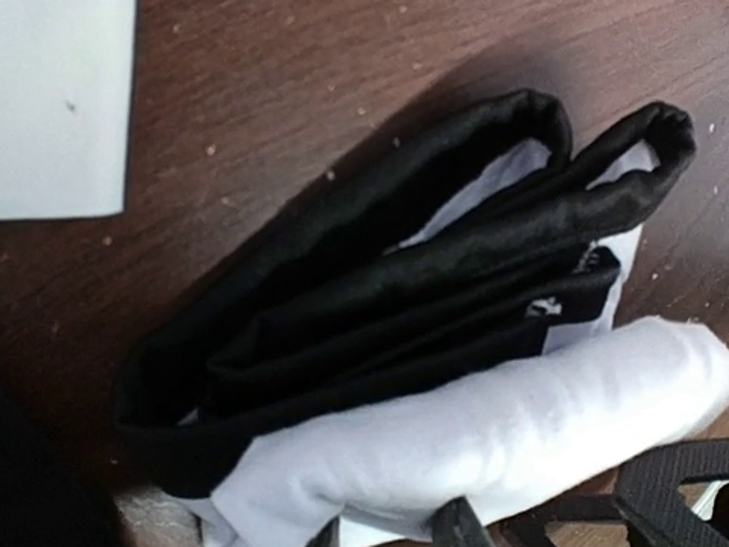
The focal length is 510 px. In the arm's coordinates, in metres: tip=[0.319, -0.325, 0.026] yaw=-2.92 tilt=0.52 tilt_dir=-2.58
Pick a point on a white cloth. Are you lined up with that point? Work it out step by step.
White cloth: pixel (522, 431)
Spot straight below the gripper: (381, 518)
Offset right in the picture ≈ 0.022 m
Offset up in the picture ≈ 0.023 m
Picture right, in the arm's axes = (cos(yaw), sin(yaw)) = (cos(-2.92), sin(-2.92)) = (-0.976, -0.220)
Picture up, in the arm's axes = (-sin(yaw), cos(yaw)) = (0.220, -0.976)
Move = offset right * picture right + offset up * picture up = 0.022 * (-0.976, -0.220) + 0.023 * (0.220, -0.976) = (-0.016, -0.027) m
Goal = tip + move = (0.319, -0.325) + (-0.016, -0.027) = (0.303, -0.352) m
Length of the move = sqrt((-0.016)^2 + (-0.027)^2) = 0.031 m
Lined up (within 0.02 m)? 0.031 >= 0.02, so no
